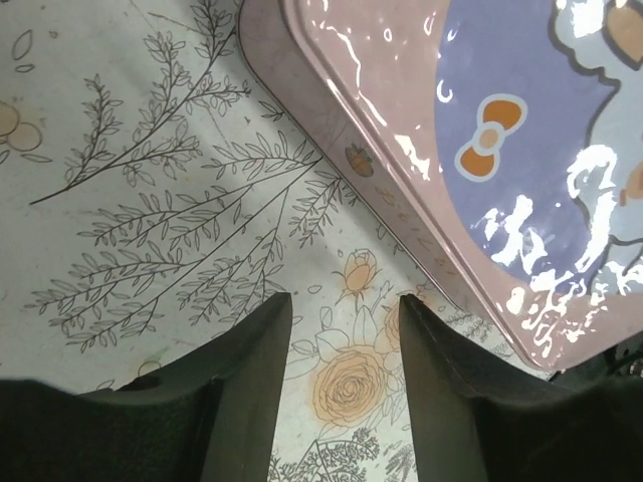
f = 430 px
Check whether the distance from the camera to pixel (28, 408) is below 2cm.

nope

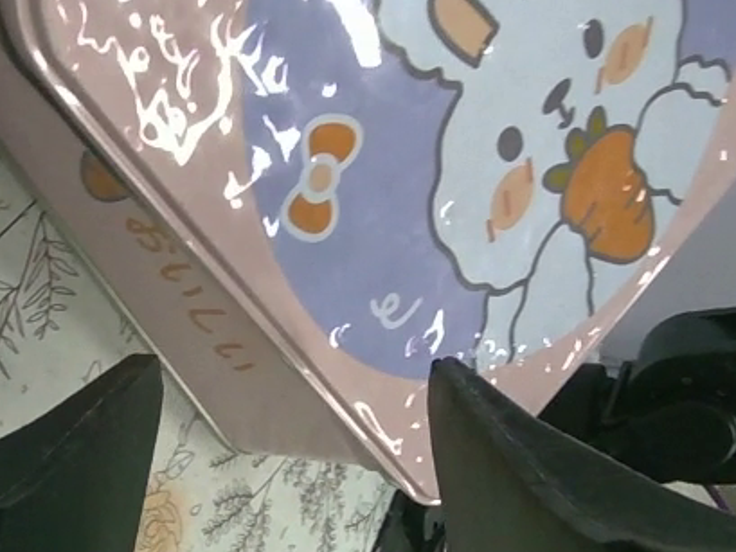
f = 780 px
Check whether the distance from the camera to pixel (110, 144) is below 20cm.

yep

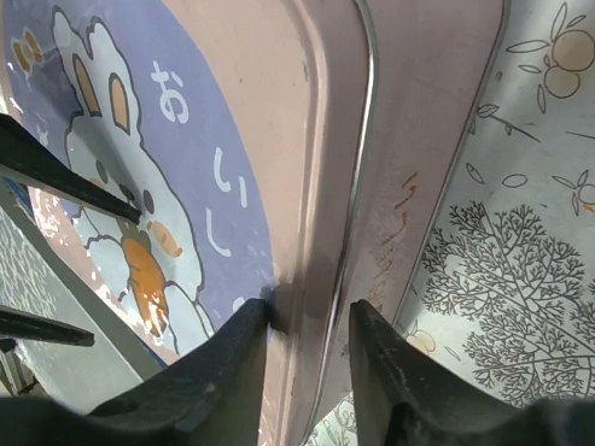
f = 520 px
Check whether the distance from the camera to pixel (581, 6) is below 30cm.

yep

